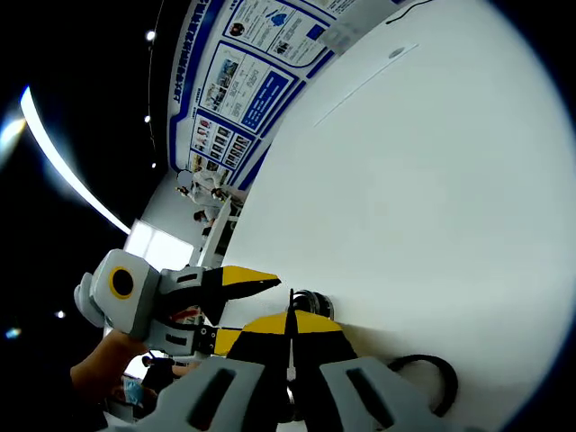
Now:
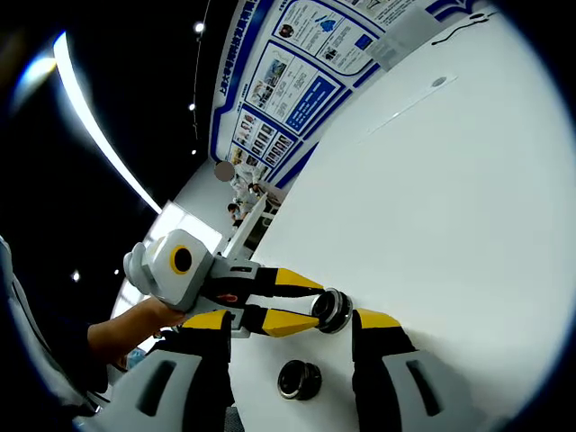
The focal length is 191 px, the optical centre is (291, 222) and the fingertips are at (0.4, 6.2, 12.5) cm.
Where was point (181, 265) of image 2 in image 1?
[122, 288]
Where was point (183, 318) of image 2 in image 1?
[143, 345]
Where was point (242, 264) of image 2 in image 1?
[188, 272]
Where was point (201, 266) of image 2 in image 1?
[146, 285]
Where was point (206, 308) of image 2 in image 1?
[160, 332]
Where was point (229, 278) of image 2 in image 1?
[178, 291]
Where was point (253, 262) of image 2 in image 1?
[198, 267]
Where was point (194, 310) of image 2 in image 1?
[150, 336]
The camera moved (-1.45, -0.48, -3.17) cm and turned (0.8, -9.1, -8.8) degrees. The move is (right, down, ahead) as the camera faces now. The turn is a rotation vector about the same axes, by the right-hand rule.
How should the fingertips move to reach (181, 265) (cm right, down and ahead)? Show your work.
Match in image 1: (122, 288)
Lens distortion: too large to triangulate
Depth by eye ~ 15.6 cm
Right of the camera ~ -10.5 cm
Down from the camera ~ 4.0 cm
From the fingertips = (right, down, depth) - fingertips = (-10.5, 4.0, 15.6) - (0.4, 6.2, 12.5) = (-10.9, -2.2, 3.1) cm
Between the fingers? no
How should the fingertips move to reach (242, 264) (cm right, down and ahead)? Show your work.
Match in image 1: (188, 272)
Lens distortion: too large to triangulate
Depth by eye ~ 20.1 cm
Right of the camera ~ -5.4 cm
Down from the camera ~ 4.5 cm
From the fingertips = (right, down, depth) - fingertips = (-5.4, 4.5, 20.1) - (0.4, 6.2, 12.5) = (-5.8, -1.7, 7.6) cm
Between the fingers? no
